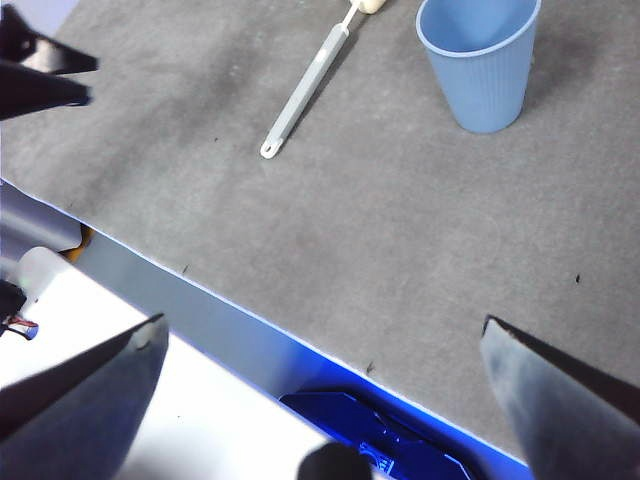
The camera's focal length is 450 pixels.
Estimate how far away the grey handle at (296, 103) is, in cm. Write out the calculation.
Physical size ≈ 16.1 cm
Opposite edges: (264, 157), (343, 26)
Size in pixels = √((343 - 264)² + (157 - 26)²) = 153 px
Distance from the camera = focal length × physical size / size in pixels = 450 × 16.1 / 153 = 47.4 cm
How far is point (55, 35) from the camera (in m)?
0.78
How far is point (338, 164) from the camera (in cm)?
43.6
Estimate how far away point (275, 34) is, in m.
0.55
